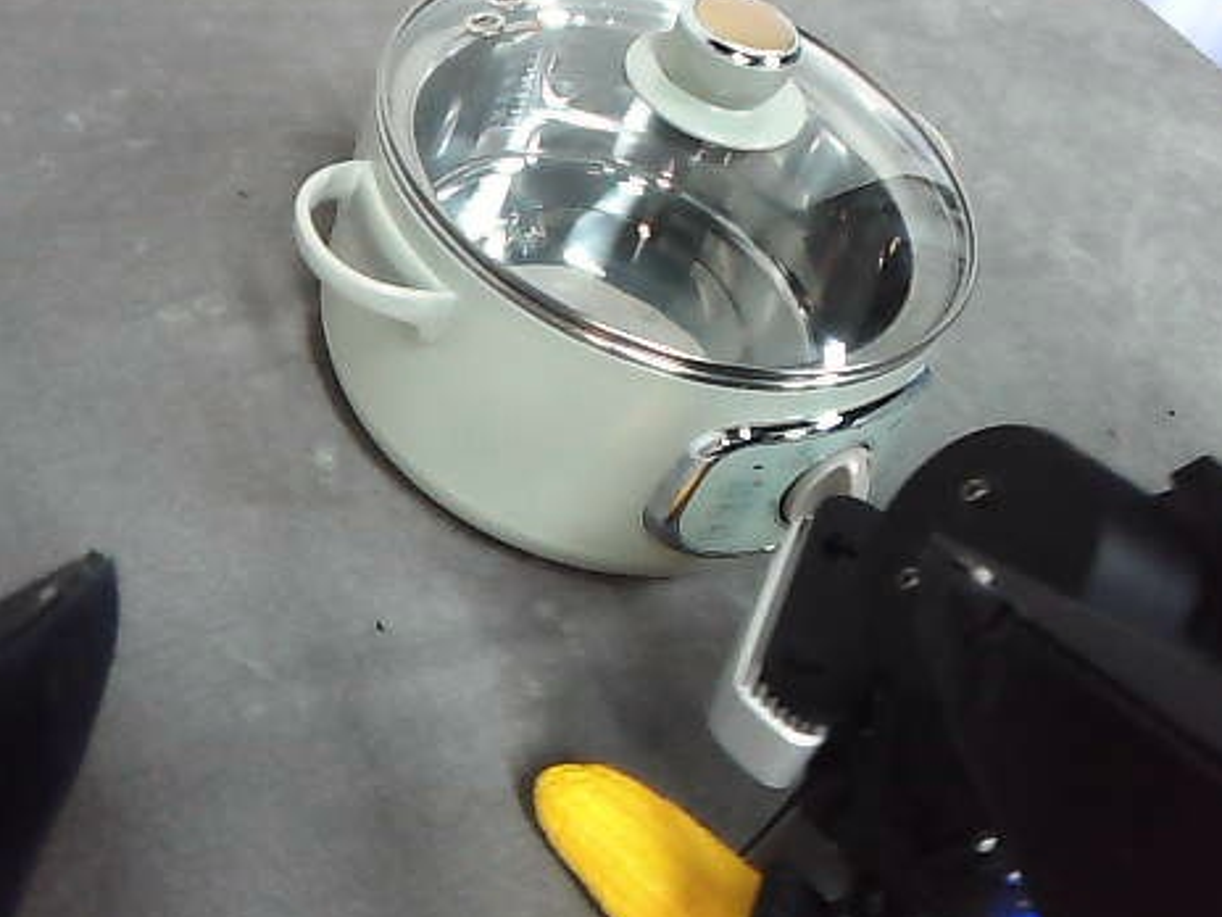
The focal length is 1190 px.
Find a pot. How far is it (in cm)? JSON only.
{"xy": [643, 270], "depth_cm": 56.1}
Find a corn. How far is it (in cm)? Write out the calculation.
Pixel: (662, 876)
Edges: (596, 902), (682, 810)
Apparent size = √((682 - 596)² + (902 - 810)²) = 126 px
Physical size ≈ 3.9 cm
Distance from the camera = focal length × physical size / apparent size = 1190 × 3.9 / 126 = 36.8 cm
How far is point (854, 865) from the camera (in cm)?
27.3
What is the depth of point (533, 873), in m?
0.396
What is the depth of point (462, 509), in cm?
45.2
